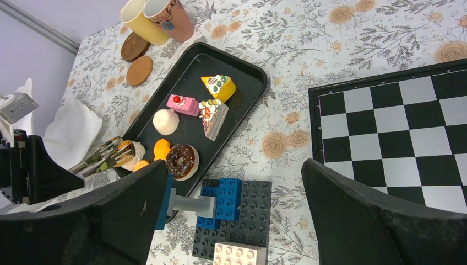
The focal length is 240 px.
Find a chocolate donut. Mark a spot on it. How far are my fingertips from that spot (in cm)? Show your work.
Where the fingertips would meet: pixel (234, 164), depth ~ 14.9 cm
Chocolate donut: pixel (182, 160), depth ~ 43.3 cm
Forward = object depth - fingertip depth = 43.3 - 14.9 = 28.4 cm
Right of the fingertips ~ -9.6 cm
Down from the fingertips ~ 2.7 cm
Distance = sqrt(forward**2 + right**2 + down**2) = sqrt(28.4**2 + (-9.6)**2 + 2.7**2) = 30.1 cm
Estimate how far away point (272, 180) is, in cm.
38.0
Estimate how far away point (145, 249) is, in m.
0.11
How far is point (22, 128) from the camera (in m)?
0.54
